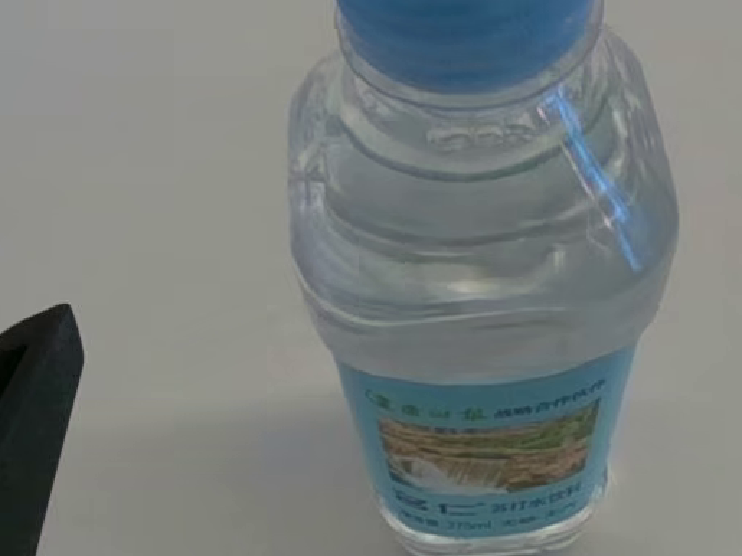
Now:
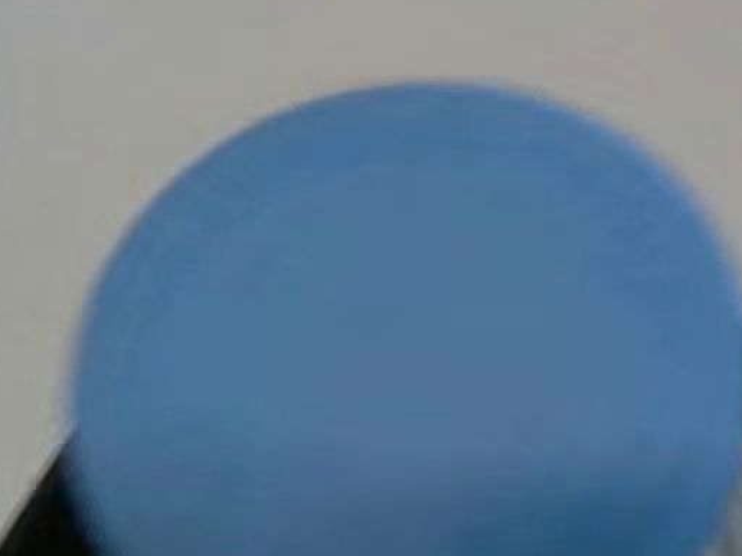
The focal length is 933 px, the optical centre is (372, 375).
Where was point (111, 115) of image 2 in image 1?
[136, 9]
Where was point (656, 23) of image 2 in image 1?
out of view
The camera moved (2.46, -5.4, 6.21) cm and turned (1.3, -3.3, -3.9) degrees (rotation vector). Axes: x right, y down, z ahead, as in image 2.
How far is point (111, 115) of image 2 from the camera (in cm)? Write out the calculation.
Match in image 1: (136, 9)
Lens distortion: small
With the camera's turn undone = (136, 9) rotated by (-1.3, 3.3, 3.9) degrees = (218, 24)
Shift in x = 218 − 111 = 107 px
Pixels from centre = 218 − 372 = -154 px
Depth = (focal length × move right − pixels from centre × move ahead) / shift = (933 × 2.46 − (-154) × 6.21) / 107 = (2295.18 − (-956.34)) / 107 = 3251.52 / 107 = 30.4 cm
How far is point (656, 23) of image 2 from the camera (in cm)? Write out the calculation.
Match in image 1: out of view, so can't triangulate
Depth ≈ 29.5 cm
